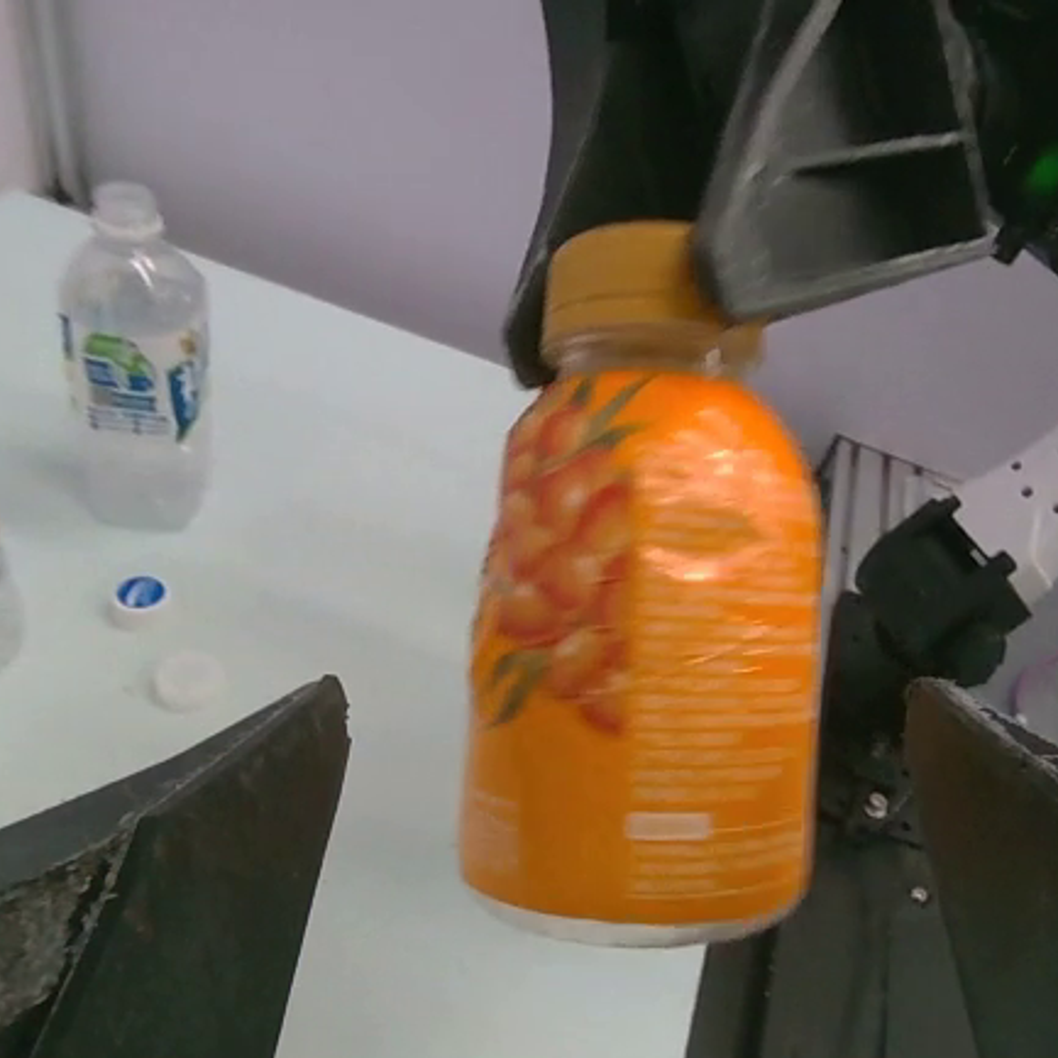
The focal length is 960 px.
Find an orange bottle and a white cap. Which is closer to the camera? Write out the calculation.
Orange bottle: at (643, 678), depth ≈ 14.7 cm
White cap: at (189, 678), depth ≈ 50.6 cm
Comparison: 14.7 < 50.6
Closer to the camera: orange bottle
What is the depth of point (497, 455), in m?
0.713
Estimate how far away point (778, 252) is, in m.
0.174
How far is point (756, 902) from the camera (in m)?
0.150
